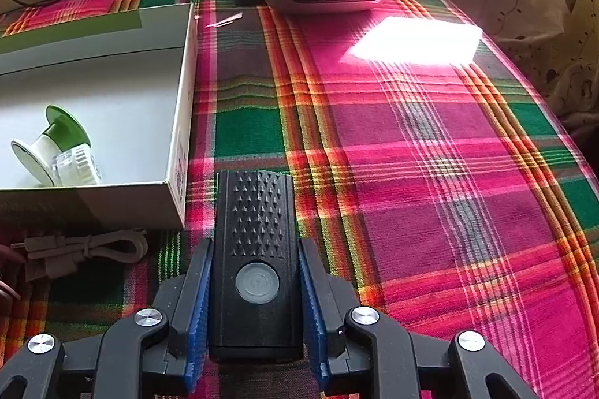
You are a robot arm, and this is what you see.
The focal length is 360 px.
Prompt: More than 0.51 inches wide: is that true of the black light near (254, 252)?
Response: Yes.

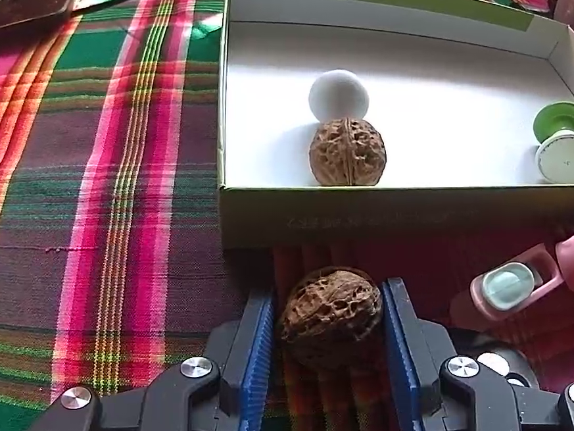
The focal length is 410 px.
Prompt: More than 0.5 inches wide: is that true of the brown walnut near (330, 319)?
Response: Yes.

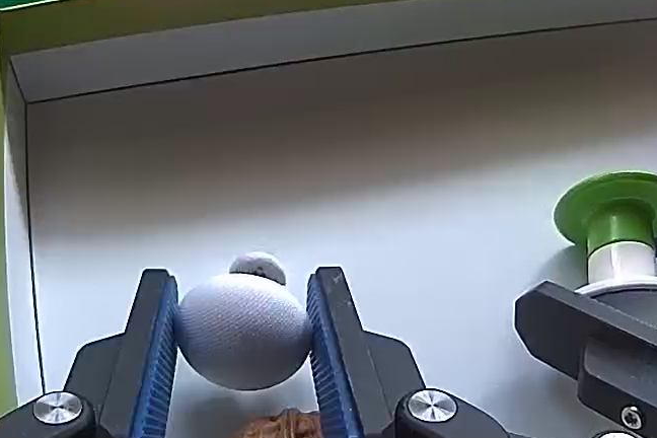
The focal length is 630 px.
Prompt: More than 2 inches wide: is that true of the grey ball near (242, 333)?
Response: No.

